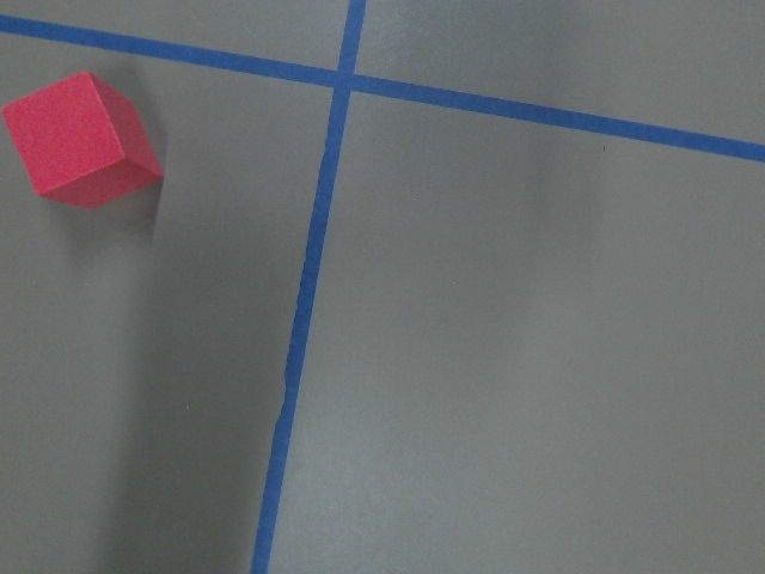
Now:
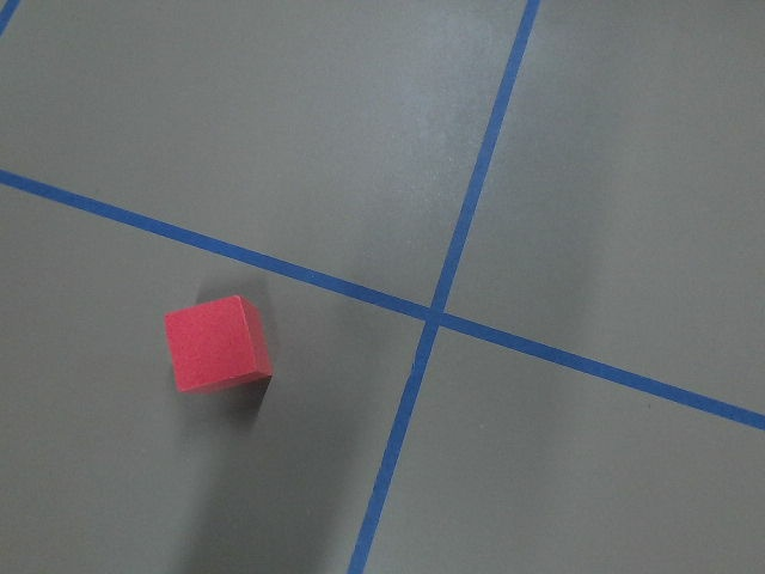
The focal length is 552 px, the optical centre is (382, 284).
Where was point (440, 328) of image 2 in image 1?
[352, 93]
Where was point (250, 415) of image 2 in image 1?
[147, 226]
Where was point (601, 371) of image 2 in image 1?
[544, 117]
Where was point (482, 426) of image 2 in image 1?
[413, 199]
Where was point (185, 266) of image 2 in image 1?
[34, 63]
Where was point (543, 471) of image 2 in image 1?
[487, 238]
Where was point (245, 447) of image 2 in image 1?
[148, 262]
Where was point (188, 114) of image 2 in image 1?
out of view
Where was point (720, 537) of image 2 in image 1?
[686, 280]
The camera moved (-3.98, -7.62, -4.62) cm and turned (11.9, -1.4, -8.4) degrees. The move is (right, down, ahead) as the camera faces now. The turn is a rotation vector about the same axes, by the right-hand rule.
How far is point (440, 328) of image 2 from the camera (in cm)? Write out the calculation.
Match in image 1: (352, 93)
Lens distortion: small
With the camera's turn undone = (352, 93) rotated by (-11.9, 1.4, 8.4) degrees = (385, 213)
Parallax in y = 213 − 328 = -115 px
Pixels from centre = 213 − 284 = -71 px
Depth = (focal length × move down − pixels from centre × move ahead) ÷ parallax = (552 × (-7.62) − (-71) × (-4.62)) ÷ (-115) = (-4206.24 − 328.02) ÷ (-115) = -4534.26 ÷ (-115) = 39.4 cm
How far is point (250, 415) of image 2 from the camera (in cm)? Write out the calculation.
Match in image 1: (147, 226)
Lens distortion: small
With the camera's turn undone = (147, 226) rotated by (-11.9, 1.4, 8.4) degrees = (167, 308)
Parallax in y = 308 − 415 = -107 px
Pixels from centre = 308 − 284 = 24 px
Depth = (focal length × move down − pixels from centre × move ahead) ÷ parallax = (552 × (-7.62) − 24 × (-4.62)) ÷ (-107) = (-4206.24 − (-110.88)) ÷ (-107) = -4095.36 ÷ (-107) = 38.3 cm
